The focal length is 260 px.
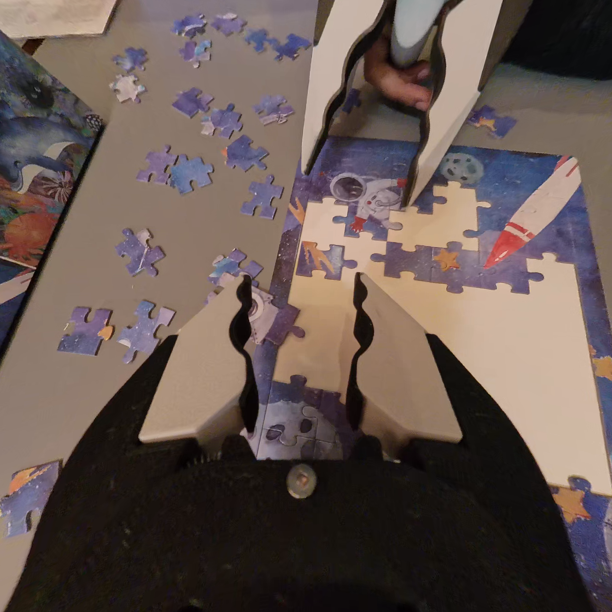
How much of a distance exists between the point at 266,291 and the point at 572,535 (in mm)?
210

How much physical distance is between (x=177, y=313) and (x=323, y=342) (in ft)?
0.333

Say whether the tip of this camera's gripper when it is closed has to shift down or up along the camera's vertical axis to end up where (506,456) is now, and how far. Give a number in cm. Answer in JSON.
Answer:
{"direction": "down", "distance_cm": 4.8}

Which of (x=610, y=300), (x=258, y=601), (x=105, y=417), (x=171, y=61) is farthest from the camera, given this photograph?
(x=171, y=61)

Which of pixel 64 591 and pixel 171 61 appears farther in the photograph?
pixel 171 61

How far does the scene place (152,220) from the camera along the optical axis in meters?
0.202

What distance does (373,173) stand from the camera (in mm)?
206

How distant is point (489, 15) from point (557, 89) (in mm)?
168

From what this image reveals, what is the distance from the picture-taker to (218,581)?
1.52 inches

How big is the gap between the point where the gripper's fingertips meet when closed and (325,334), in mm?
38

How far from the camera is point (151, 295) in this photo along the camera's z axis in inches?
7.17

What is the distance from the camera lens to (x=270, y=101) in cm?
23.6

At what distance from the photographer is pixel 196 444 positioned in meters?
0.061

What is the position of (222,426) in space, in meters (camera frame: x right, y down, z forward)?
(-0.021, 0.031, 0.066)

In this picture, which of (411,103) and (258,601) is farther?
(411,103)

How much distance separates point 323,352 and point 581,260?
187 millimetres

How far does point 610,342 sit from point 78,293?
35.2 cm

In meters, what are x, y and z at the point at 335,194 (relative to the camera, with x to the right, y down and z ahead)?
(0.023, -0.087, 0.200)

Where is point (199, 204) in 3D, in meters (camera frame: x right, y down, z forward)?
(-0.085, -0.081, 0.205)

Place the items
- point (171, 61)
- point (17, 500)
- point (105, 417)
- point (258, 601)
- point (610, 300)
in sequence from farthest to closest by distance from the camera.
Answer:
point (171, 61), point (610, 300), point (17, 500), point (105, 417), point (258, 601)

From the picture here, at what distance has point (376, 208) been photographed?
19.5 centimetres

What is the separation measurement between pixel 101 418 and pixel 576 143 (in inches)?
13.48

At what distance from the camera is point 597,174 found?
19.6 centimetres

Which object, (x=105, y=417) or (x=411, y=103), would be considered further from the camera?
(x=411, y=103)

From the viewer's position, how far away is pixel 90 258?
192 mm

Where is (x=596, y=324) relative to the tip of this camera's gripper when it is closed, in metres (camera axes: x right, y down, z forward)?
(0.182, 0.026, 0.008)

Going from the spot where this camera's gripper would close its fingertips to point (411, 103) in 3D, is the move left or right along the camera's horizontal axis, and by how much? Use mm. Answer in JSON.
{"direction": "right", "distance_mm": 84}
